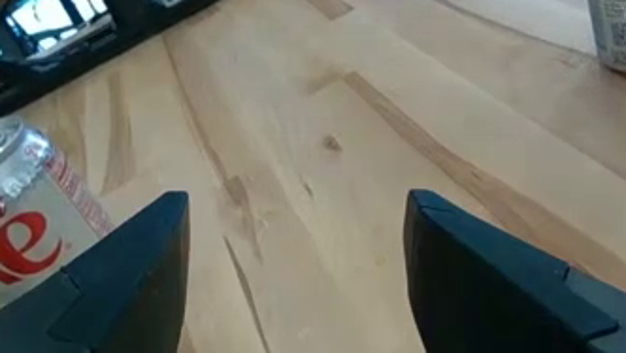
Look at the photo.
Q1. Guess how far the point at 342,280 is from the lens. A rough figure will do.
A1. Approx. 304 millimeters.

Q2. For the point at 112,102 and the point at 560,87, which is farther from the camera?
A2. The point at 112,102.

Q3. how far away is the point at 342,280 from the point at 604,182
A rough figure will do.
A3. Approx. 127 millimeters.

